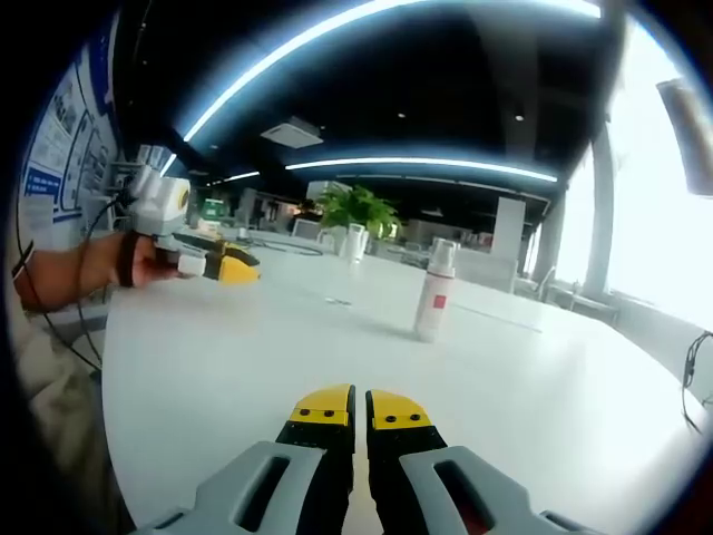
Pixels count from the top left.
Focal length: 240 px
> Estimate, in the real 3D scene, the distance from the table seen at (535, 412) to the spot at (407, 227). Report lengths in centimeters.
498.9
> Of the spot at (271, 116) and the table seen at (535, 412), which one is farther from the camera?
spot at (271, 116)
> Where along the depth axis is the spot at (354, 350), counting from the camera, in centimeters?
22.3
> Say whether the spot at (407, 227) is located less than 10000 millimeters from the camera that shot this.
Yes.
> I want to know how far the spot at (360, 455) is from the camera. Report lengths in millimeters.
98
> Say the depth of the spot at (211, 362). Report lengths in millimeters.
143
